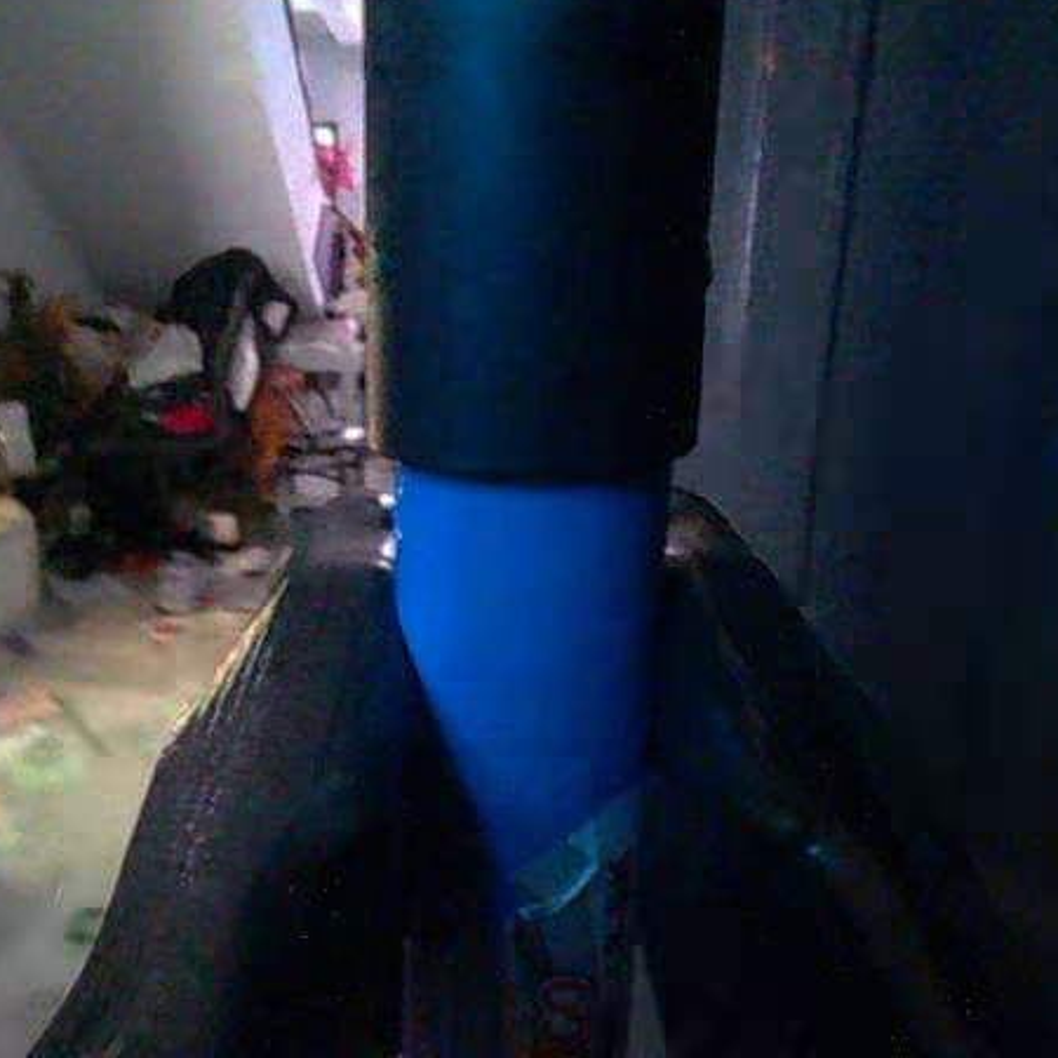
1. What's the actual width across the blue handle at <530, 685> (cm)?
1.6cm or so.
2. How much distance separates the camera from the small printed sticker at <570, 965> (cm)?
The depth is 7.3cm.
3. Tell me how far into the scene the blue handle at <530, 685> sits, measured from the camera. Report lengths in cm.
Approximately 6.6cm.
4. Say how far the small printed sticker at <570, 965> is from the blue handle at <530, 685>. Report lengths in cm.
Around 2.5cm.
